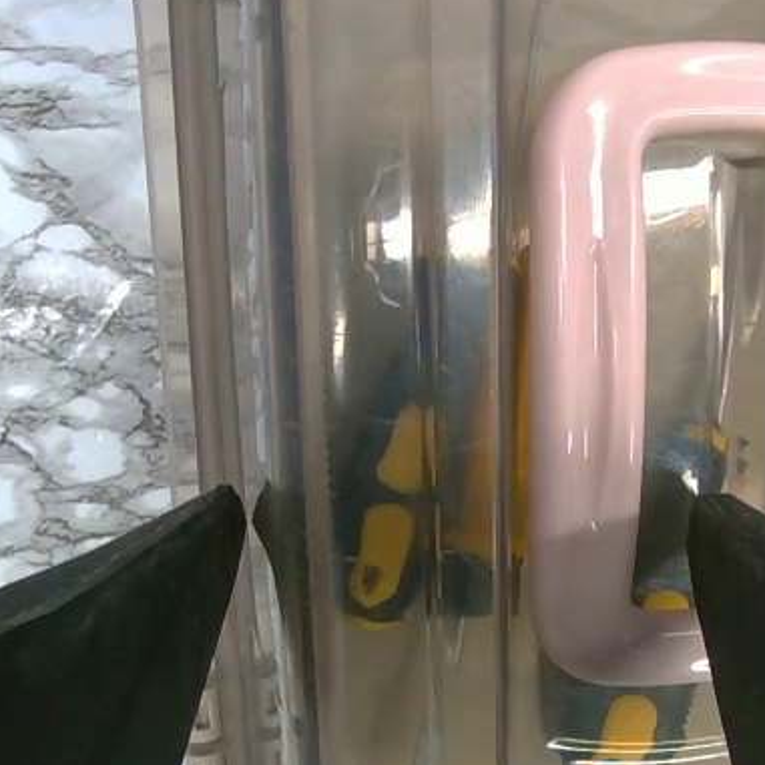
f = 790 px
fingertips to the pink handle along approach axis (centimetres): 4.0
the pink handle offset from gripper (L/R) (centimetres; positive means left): -2.8
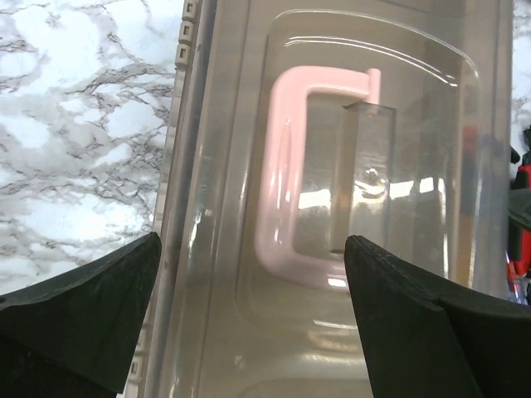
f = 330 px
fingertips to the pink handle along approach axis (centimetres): 3.5
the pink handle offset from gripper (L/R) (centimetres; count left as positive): -1.4
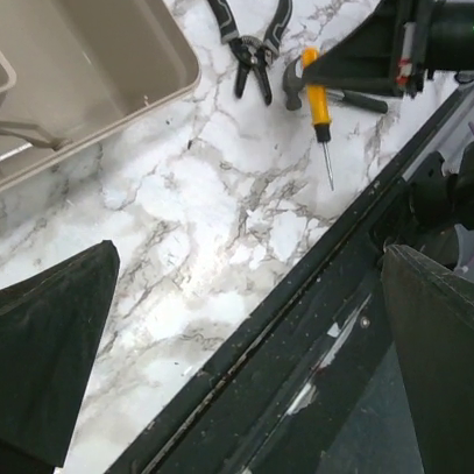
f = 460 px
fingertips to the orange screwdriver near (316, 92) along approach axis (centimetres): 26.2
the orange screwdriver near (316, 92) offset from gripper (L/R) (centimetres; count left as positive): -4.8
